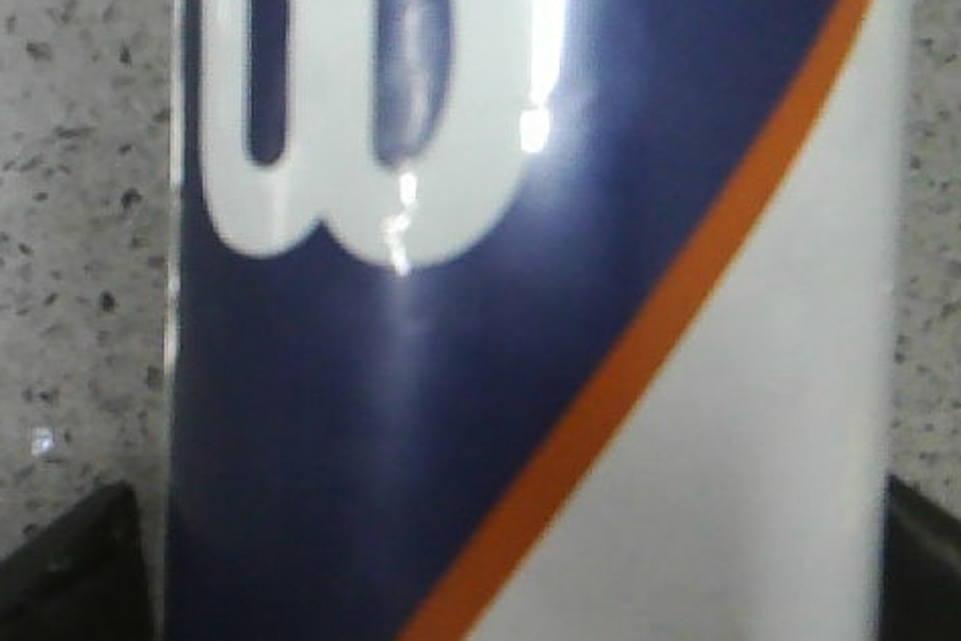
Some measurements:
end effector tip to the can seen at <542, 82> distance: 65 mm
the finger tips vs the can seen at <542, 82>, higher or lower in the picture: lower
